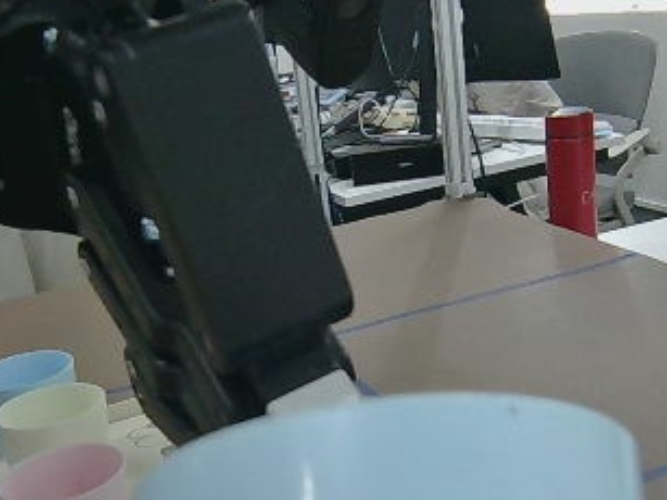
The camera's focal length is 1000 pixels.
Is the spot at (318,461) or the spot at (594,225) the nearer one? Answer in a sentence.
It's the spot at (318,461).
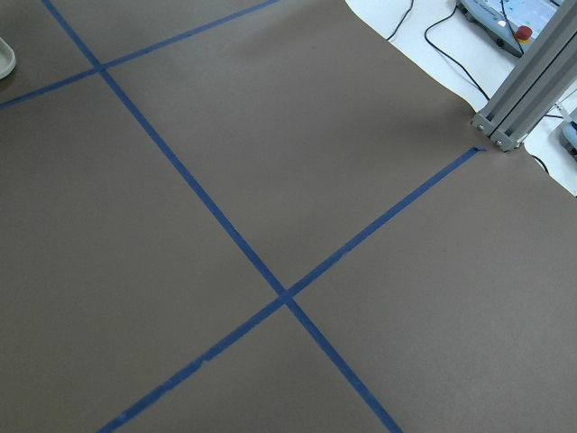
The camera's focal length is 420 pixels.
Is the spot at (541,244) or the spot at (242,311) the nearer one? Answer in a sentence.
It's the spot at (242,311).
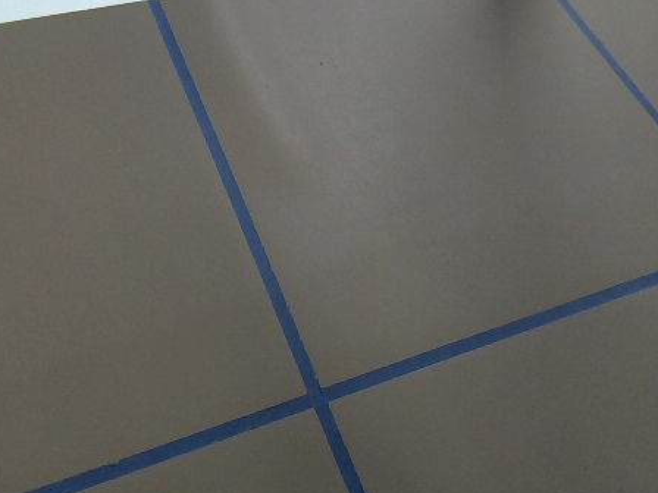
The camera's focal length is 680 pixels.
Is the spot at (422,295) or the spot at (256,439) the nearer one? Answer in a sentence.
It's the spot at (256,439).
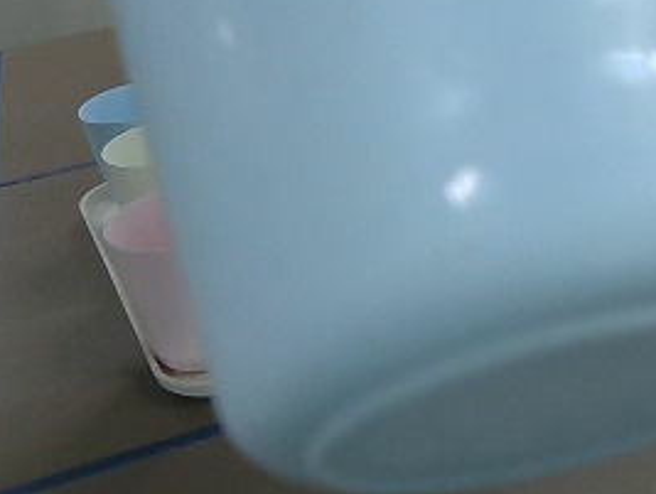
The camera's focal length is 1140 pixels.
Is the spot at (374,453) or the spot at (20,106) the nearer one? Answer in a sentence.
It's the spot at (374,453).
